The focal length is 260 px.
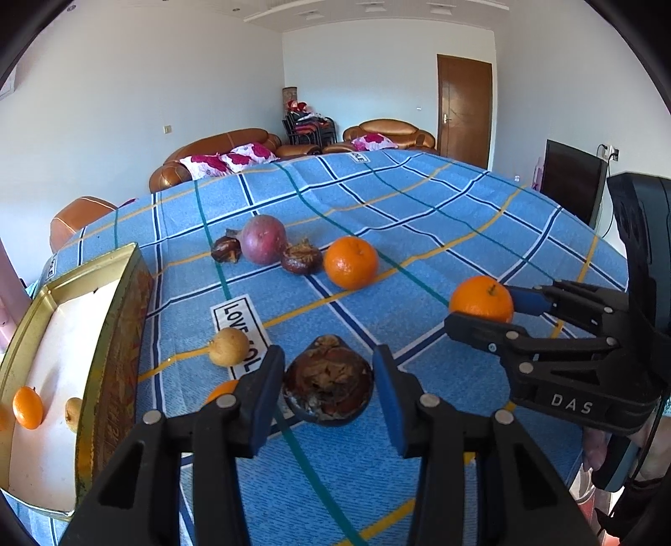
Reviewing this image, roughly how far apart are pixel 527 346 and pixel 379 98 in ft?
14.248

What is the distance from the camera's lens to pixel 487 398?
0.130 m

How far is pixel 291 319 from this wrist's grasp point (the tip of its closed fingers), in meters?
0.073

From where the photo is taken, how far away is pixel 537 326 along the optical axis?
6.67 inches

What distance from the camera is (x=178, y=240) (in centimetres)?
31.6

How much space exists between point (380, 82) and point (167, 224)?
13.828 ft

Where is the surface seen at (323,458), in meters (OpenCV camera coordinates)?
(-0.003, 0.090, 0.114)

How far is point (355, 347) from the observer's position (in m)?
0.173

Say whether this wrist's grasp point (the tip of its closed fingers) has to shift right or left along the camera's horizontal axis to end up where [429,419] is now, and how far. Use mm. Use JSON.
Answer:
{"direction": "right", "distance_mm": 32}

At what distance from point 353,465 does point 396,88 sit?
4.398m

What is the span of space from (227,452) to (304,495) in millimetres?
74

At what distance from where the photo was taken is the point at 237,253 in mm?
270

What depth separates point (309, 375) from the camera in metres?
0.111

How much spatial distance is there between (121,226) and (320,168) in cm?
36.1

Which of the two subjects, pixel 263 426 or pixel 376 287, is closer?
pixel 263 426

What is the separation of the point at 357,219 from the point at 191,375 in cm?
26.9

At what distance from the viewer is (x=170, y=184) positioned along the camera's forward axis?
6.358 feet

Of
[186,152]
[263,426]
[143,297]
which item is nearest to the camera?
[263,426]

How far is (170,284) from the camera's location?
0.245 m

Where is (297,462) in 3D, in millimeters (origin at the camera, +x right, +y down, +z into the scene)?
(-16, 93, 113)

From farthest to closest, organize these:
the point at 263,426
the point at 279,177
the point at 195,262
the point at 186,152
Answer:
the point at 186,152, the point at 279,177, the point at 195,262, the point at 263,426

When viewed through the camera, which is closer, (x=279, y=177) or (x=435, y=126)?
(x=279, y=177)

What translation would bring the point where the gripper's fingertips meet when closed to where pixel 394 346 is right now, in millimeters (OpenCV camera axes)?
(46, 7, 41)

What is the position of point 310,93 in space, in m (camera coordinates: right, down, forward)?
(-0.303, -3.273, 3.417)

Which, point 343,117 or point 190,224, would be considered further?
point 343,117

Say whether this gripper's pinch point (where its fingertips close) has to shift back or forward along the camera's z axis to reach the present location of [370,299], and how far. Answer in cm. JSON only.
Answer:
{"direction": "forward", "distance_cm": 8.1}

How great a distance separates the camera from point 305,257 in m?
0.235
